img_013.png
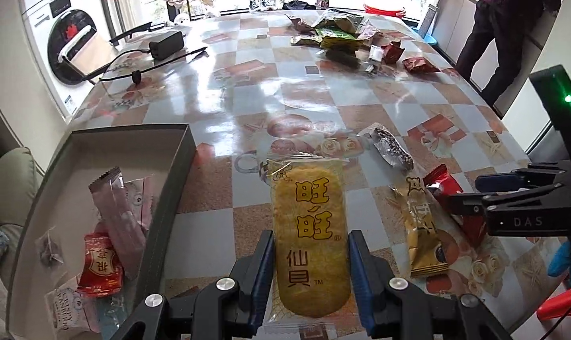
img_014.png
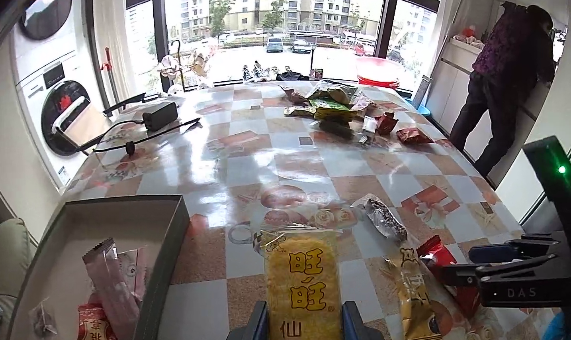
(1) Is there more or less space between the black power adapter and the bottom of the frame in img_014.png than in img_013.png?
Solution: less
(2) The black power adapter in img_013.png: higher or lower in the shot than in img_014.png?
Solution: higher
